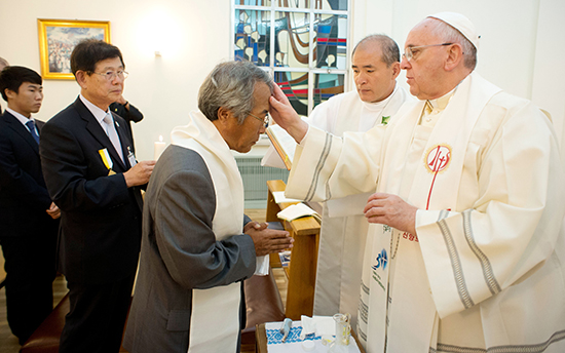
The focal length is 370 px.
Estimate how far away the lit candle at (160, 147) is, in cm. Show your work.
Endpoints: (162, 135), (155, 160)
Real span ≈ 14.8 cm
Span in pixels = sqrt((162 - 155)^2 + (160 - 135)^2) = 26 px
Depth = focal length * real span / span in pixels = 370 * 14.8 / 26 = 210.6 cm
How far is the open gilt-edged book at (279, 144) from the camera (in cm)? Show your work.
Endpoints: (267, 127), (291, 167)
Real span ≈ 25.6 cm
Span in pixels = sqrt((291 - 267)^2 + (167 - 127)^2) = 47 px
Depth = focal length * real span / span in pixels = 370 * 25.6 / 47 = 201.5 cm
